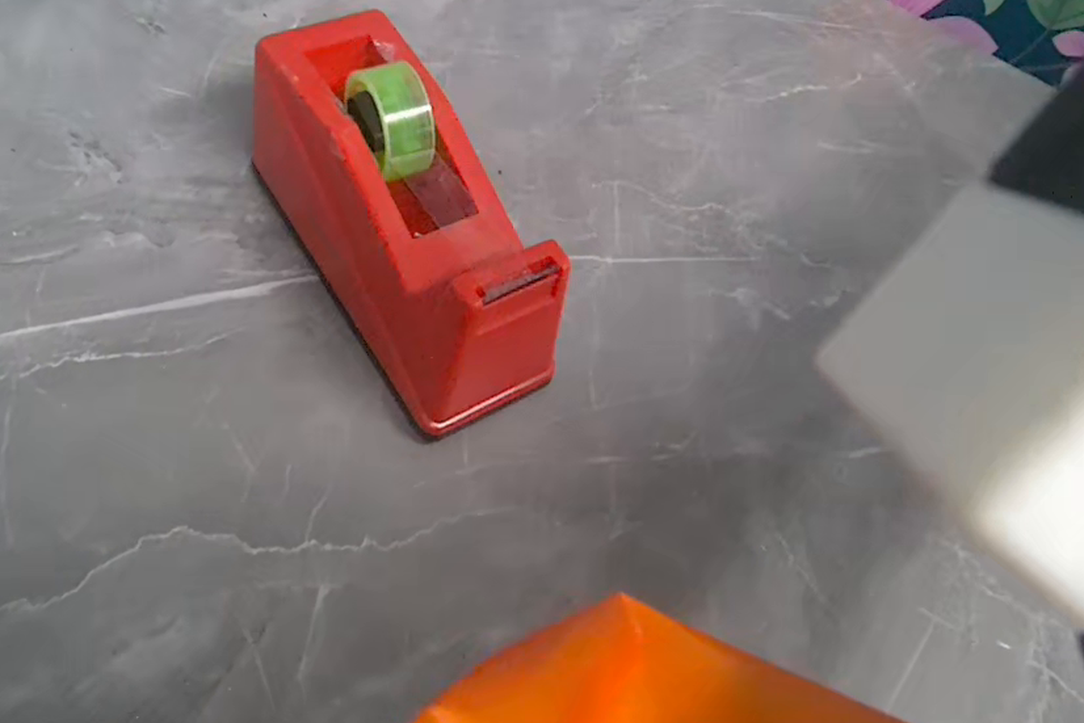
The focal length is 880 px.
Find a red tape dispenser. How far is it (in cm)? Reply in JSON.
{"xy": [365, 156], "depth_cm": 31.9}
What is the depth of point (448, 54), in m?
0.475
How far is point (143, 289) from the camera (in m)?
0.350
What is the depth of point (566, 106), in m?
0.462
